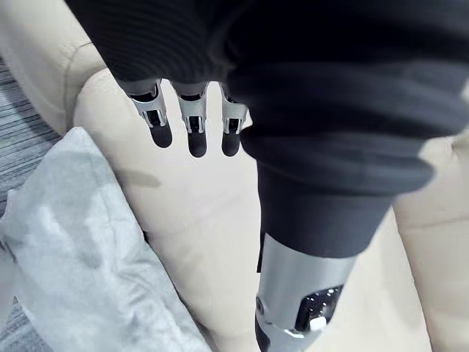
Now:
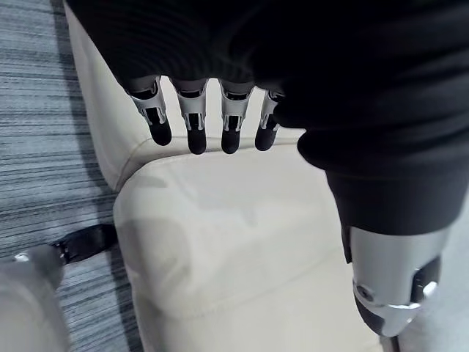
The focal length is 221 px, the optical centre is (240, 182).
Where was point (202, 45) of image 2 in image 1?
on the gripper
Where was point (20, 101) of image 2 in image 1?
out of view
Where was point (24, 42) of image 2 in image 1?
out of view
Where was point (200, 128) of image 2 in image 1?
on the gripper
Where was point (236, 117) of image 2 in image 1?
on the gripper
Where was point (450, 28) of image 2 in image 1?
on the gripper
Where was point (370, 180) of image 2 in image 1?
on the gripper
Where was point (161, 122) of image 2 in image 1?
on the gripper
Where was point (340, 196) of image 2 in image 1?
on the gripper
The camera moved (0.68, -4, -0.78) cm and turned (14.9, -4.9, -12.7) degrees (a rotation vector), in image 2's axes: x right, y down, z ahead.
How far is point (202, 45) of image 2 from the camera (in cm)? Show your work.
In image 1: it moves with the camera, so can't triangulate
Depth by eye ≈ 6.5 cm
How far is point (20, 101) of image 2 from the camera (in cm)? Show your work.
In image 1: out of view, so can't triangulate
Depth by eye ≈ 51.0 cm
